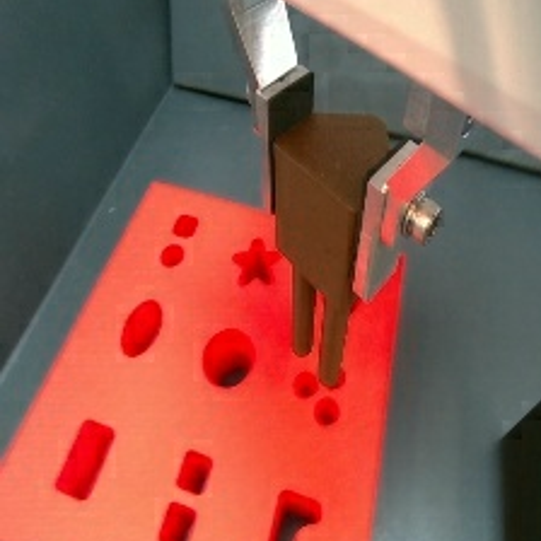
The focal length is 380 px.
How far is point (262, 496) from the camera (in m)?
0.23
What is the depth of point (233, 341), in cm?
28.5
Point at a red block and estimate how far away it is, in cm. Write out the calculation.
Location: (165, 455)
Edge pixels: (45, 384), (383, 425)
Apparent size = √((383 − 45)² + (425 − 384)²) = 340 px
Real size ≈ 23.1 cm
Depth = focal length × real size / apparent size = 380 × 23.1 / 340 = 25.8 cm
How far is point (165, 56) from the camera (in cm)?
46.9
